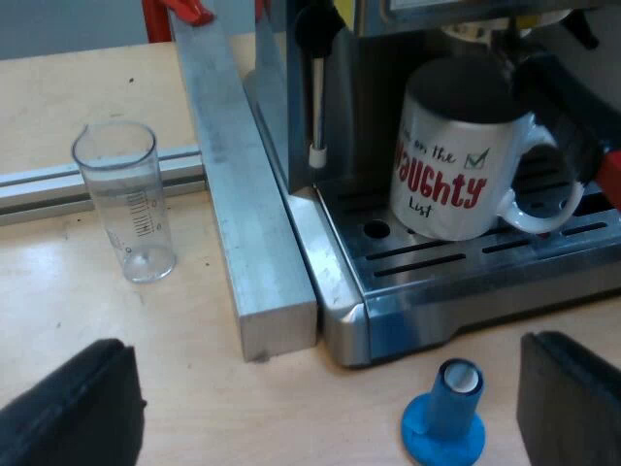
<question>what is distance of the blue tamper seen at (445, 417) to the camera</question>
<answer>About 0.33 metres</answer>
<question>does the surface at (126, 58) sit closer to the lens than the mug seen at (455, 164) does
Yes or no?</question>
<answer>No</answer>
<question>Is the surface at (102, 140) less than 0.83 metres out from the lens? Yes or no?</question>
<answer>Yes</answer>
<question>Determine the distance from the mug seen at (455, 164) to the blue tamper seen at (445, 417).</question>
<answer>About 0.15 metres</answer>
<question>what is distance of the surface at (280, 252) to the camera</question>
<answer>About 0.40 metres</answer>
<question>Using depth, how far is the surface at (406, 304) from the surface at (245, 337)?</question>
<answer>About 0.11 metres</answer>
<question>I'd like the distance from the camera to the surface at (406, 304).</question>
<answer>About 0.37 metres</answer>
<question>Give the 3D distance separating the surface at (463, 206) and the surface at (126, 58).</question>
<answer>About 0.47 metres</answer>
